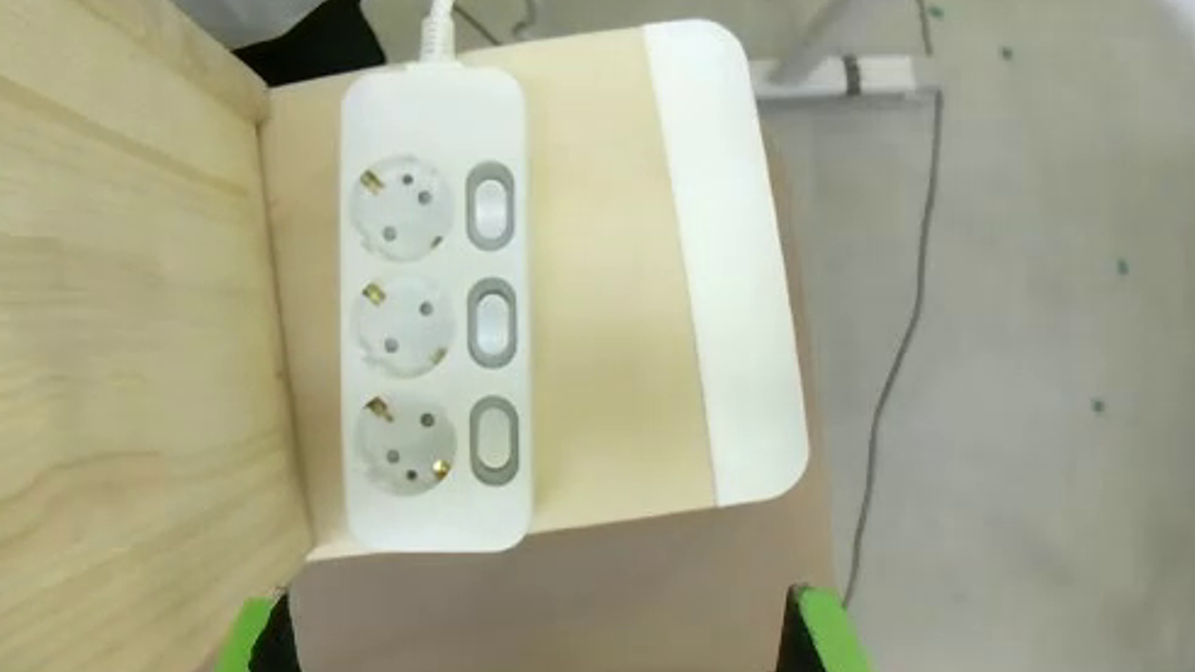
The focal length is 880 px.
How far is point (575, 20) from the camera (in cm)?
127.3
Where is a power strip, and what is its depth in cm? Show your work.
Position in the image: (432, 237)
Endpoints: (432, 62), (439, 548)
Apparent size = √((439 − 432)² + (548 − 62)²) = 486 px
Actual size ≈ 17.8 cm
Depth = focal length × actual size / apparent size = 880 × 17.8 / 486 = 32.2 cm
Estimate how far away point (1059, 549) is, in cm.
127.7
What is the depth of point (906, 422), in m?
1.283
